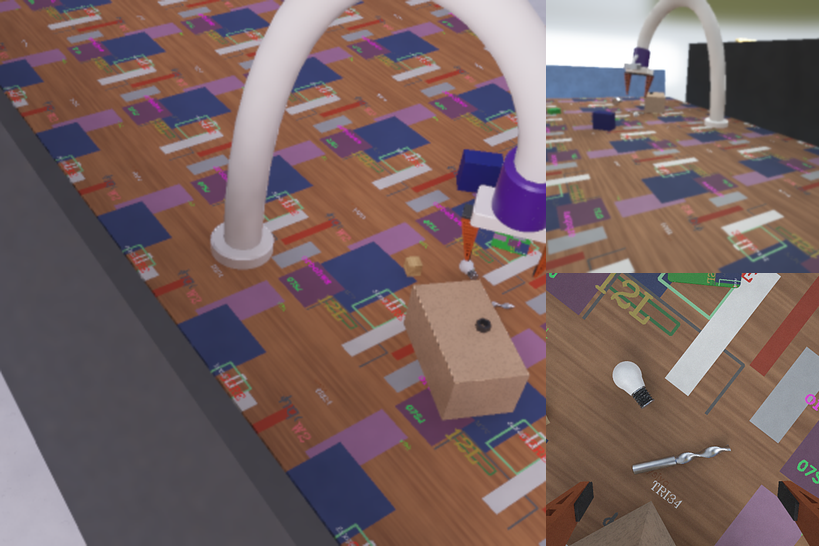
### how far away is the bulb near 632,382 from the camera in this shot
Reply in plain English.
Around 0.16 m.

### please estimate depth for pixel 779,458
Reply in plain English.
Somewhere near 0.18 m.

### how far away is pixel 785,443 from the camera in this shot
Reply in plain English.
Roughly 0.18 m from the viewpoint.

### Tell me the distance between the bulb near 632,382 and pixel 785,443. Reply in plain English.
I get 0.12 m.

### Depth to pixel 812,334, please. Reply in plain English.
Approximately 0.18 m.

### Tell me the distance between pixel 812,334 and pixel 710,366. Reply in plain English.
Best guess: 0.08 m.

